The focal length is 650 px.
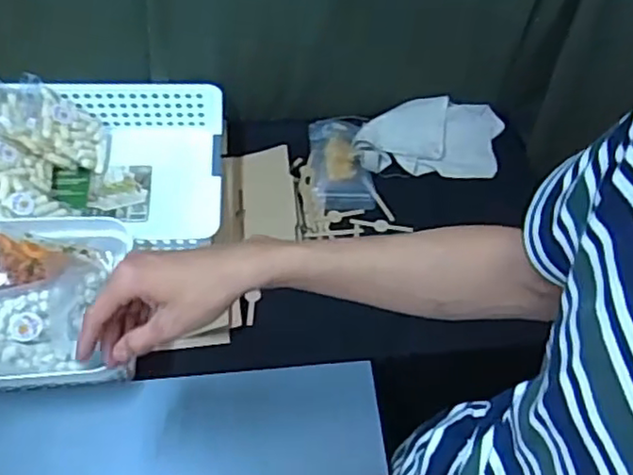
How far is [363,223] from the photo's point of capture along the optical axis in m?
0.882

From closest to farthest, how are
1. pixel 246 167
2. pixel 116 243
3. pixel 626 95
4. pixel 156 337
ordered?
pixel 156 337 < pixel 116 243 < pixel 626 95 < pixel 246 167

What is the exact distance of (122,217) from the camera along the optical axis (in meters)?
0.861

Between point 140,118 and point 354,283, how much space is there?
1.714 ft

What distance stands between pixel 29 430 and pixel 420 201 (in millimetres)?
566

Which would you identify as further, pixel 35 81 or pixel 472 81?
pixel 472 81

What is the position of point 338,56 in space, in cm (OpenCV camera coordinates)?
(3.1, -25.3, 90.7)

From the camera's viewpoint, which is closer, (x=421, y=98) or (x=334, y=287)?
(x=334, y=287)

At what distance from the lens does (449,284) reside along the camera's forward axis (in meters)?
0.538

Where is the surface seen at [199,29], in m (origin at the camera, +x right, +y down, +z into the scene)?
(-0.153, -0.270, 0.847)

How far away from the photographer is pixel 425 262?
1.761ft

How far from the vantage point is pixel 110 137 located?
3.057ft

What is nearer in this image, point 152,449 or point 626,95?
point 152,449

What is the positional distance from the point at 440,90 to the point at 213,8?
353mm

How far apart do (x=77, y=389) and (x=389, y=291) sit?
1.157 ft

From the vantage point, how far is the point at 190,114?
921 mm

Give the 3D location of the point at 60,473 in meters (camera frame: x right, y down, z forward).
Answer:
(-0.253, 0.234, 0.645)

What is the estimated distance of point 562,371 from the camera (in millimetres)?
360

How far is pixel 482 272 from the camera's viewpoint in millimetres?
533

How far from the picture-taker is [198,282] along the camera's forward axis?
50.2 centimetres

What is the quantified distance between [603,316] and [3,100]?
0.781 metres

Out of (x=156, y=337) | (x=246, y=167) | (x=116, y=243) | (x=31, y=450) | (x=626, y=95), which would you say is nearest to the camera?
(x=156, y=337)

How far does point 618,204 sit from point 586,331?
71 mm
